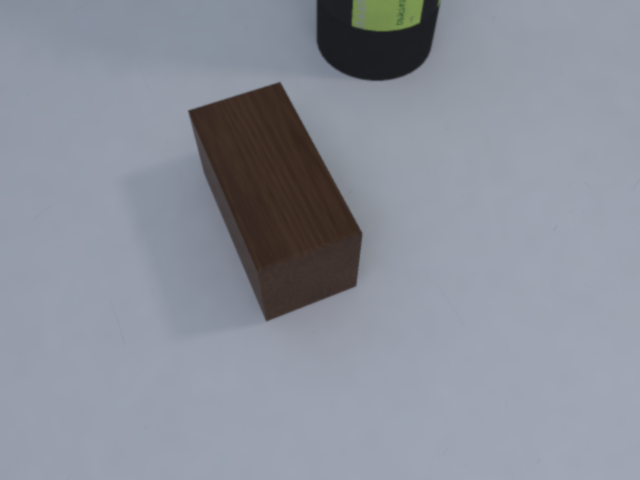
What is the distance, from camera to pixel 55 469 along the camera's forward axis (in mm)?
282

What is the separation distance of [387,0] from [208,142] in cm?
13.1

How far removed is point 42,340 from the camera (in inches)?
12.29

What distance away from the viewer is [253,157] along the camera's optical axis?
300 millimetres

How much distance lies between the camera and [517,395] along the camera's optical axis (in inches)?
11.78

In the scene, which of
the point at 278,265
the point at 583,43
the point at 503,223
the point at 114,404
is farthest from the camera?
the point at 583,43

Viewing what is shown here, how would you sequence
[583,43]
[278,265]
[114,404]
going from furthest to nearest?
1. [583,43]
2. [114,404]
3. [278,265]

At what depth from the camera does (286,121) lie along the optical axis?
12.27 inches

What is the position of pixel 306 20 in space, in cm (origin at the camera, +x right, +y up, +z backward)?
(-0.9, 14.8, -42.9)

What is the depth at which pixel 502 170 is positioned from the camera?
0.366 meters

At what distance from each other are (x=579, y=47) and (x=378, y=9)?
0.496 feet

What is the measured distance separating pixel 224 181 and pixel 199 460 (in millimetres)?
126

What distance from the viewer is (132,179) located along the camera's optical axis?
1.186 feet

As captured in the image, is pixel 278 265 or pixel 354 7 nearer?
pixel 278 265

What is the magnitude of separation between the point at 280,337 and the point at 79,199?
0.461 ft

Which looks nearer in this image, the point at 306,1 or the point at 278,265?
the point at 278,265

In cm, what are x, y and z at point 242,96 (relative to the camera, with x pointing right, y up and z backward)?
(-3.9, 7.2, -32.0)

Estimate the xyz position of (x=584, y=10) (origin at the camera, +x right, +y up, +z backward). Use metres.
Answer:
(0.181, 0.157, -0.435)

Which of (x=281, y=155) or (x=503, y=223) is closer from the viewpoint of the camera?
(x=281, y=155)

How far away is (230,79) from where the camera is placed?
0.401 meters

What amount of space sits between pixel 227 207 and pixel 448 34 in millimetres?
216

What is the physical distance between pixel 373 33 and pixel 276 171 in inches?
4.90

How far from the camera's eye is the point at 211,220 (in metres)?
0.348
